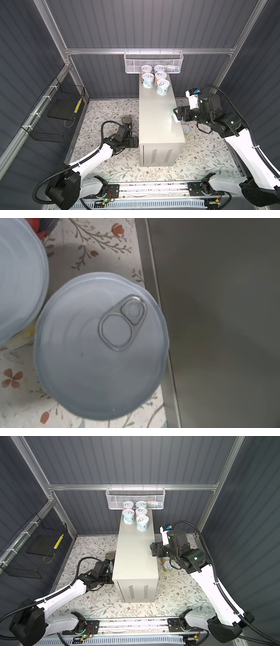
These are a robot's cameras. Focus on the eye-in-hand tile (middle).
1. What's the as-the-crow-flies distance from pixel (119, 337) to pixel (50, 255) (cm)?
About 9.8 cm.
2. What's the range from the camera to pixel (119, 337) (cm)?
About 12.3 cm.
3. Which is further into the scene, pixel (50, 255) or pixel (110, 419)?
Pixel (50, 255).
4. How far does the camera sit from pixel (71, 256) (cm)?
About 17.7 cm.
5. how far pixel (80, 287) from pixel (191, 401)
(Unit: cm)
About 10.8 cm.
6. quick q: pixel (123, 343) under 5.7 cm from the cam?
No.
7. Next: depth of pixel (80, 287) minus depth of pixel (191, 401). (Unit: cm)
About -4.3 cm.
